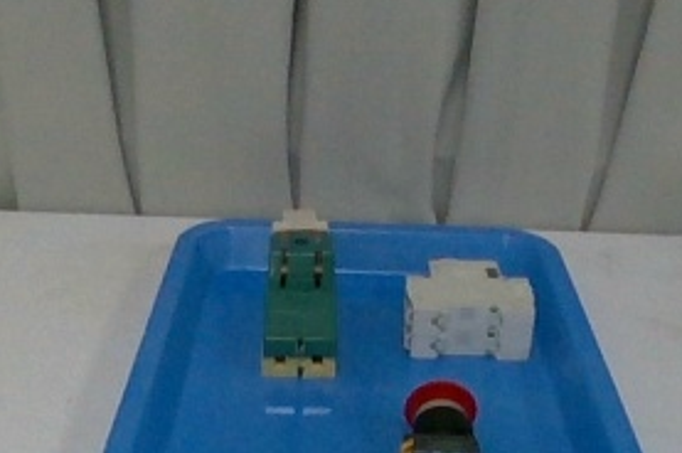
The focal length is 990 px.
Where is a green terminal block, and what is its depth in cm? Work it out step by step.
Location: (299, 291)
Edge pixels: (267, 294), (336, 294)
Span in pixels = 336 − 267 = 69 px
Real span ≈ 4.2 cm
Distance = focal length × real span ÷ span in pixels = 990 × 4.2 ÷ 69 = 60.3 cm
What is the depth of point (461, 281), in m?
0.605
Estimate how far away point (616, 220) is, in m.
0.743
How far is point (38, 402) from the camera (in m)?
0.558
